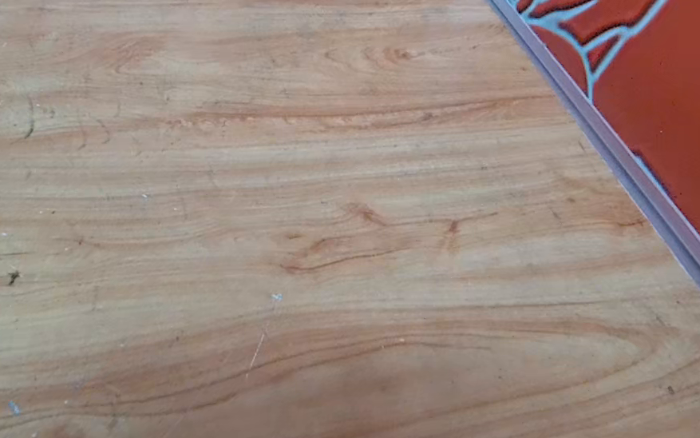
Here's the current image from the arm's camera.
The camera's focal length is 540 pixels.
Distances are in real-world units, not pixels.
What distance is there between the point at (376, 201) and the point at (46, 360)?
Straight line: 14.6 centimetres.
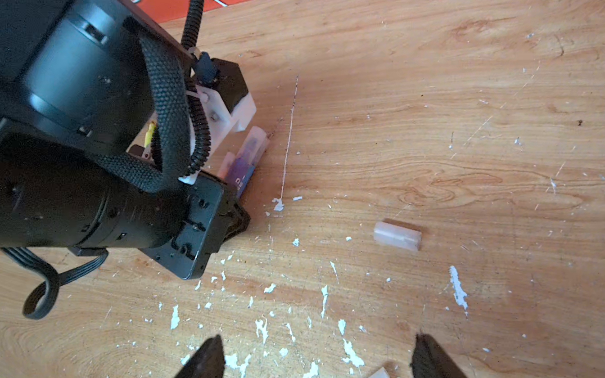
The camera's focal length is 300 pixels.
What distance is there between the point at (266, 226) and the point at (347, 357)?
Straight line: 13.4 centimetres.
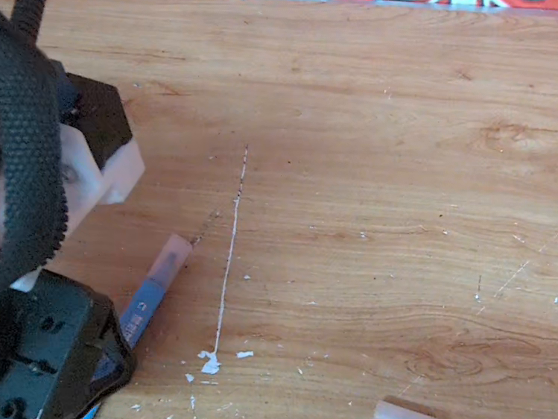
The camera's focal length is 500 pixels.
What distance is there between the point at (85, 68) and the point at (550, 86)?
Straight line: 41.0 centimetres.
